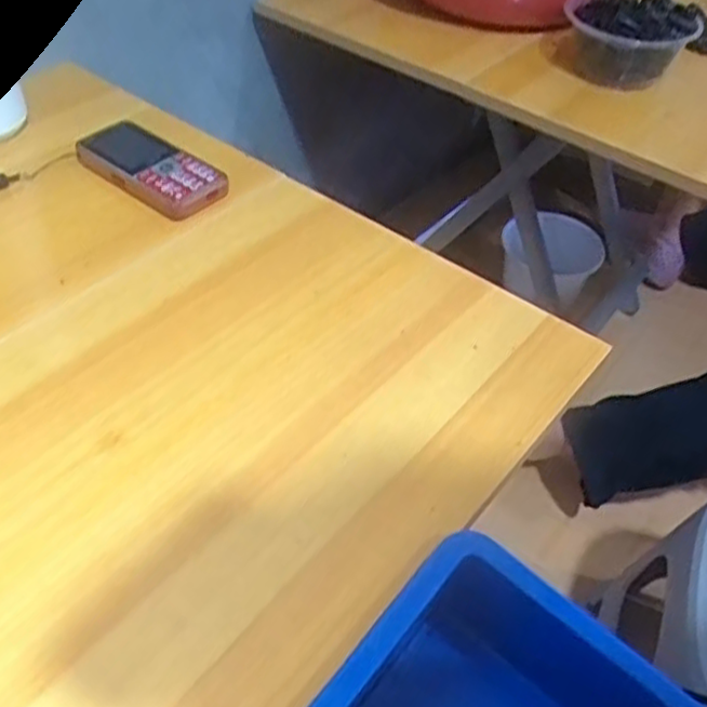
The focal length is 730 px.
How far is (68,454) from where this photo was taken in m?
0.411

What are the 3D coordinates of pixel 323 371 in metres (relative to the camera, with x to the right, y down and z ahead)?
(-0.019, 0.011, 0.471)

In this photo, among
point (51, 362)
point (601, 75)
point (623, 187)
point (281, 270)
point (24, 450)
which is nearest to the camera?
point (24, 450)

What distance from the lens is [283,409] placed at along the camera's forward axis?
450mm

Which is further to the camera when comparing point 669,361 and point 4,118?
point 669,361

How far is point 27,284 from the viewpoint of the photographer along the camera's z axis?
511mm

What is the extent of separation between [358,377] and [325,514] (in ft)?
0.340

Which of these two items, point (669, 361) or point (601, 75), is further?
point (669, 361)

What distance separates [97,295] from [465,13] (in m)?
0.631

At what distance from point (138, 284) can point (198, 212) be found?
0.293 ft

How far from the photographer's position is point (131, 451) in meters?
0.416

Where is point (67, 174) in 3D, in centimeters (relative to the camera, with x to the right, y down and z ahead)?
(-23.4, -14.7, 60.1)

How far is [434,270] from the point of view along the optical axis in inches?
21.21

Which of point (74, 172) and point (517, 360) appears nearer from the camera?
point (517, 360)

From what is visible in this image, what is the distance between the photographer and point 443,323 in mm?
503

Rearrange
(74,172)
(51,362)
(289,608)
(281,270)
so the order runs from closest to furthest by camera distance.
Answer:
(289,608)
(51,362)
(281,270)
(74,172)

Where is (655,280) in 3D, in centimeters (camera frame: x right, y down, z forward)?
(55.6, -13.4, 134.9)

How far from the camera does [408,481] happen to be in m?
0.412

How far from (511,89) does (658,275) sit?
589 millimetres

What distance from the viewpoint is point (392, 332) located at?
0.496 m

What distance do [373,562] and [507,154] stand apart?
2.670 feet

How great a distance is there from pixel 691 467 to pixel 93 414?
713 mm

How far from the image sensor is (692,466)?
0.869 metres
